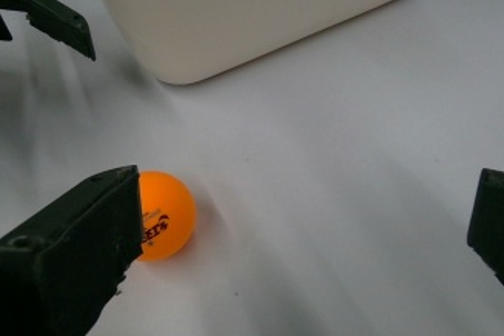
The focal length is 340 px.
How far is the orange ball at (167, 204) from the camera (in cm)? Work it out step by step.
Physical size ≈ 3.5 cm
Edge pixels: (167, 174), (167, 256)
Apparent size = 256 - 174 = 82 px
Depth = focal length * physical size / apparent size = 340 * 3.5 / 82 = 14.5 cm
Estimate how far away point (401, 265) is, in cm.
15.1
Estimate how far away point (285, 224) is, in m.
0.17
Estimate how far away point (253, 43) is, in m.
0.23
